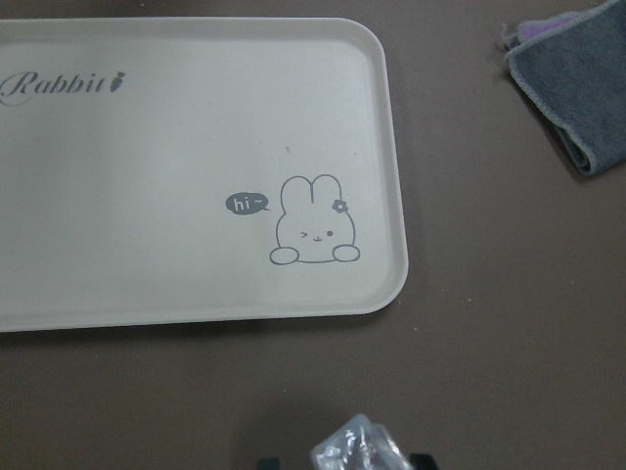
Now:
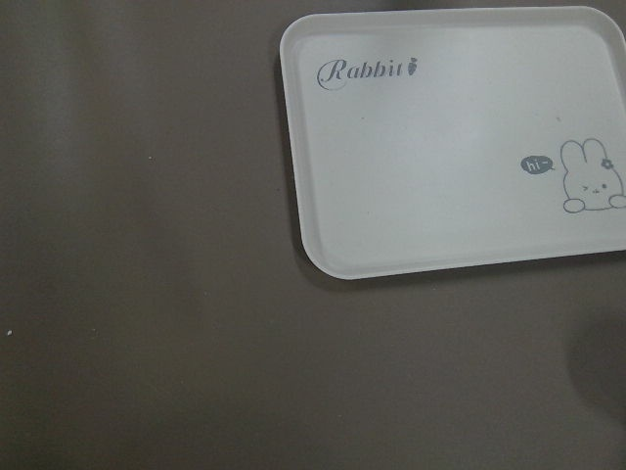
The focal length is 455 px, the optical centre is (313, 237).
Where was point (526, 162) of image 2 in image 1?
[234, 199]
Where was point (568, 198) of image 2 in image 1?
[279, 246]
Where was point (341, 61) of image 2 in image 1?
[32, 73]
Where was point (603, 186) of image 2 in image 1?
[329, 233]
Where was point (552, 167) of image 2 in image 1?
[265, 208]
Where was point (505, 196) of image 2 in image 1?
[195, 240]
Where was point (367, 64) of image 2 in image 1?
[62, 77]
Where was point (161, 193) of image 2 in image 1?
out of view
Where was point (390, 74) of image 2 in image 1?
[87, 90]
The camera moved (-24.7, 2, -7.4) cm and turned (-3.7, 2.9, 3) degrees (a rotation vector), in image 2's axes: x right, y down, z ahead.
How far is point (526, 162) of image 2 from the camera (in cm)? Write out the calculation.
In image 1: (234, 199)
Lens distortion: small
Without the rotation = (234, 199) rotated by (3.7, -2.9, -3) degrees = (207, 174)
Disparity in x = 207 − 526 = -319 px
Pixels from centre = 207 − 313 = -106 px
Depth = (focal length × move right − pixels from centre × move ahead) ÷ disparity = (455 × (-24.7) − (-106) × (-7.4)) ÷ (-319) = (-11238.5 − 784.4) ÷ (-319) = -12022.9 ÷ (-319) = 37.7 cm
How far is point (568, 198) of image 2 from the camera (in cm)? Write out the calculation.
In image 1: (279, 246)
Lens distortion: small
Without the rotation = (279, 246) rotated by (3.7, -2.9, -3) degrees = (255, 219)
Disparity in x = 255 − 568 = -313 px
Pixels from centre = 255 − 313 = -58 px
Depth = (focal length × move right − pixels from centre × move ahead) ÷ disparity = (455 × (-24.7) − (-58) × (-7.4)) ÷ (-313) = (-11238.5 − 429.2) ÷ (-313) = -11667.7 ÷ (-313) = 37.3 cm
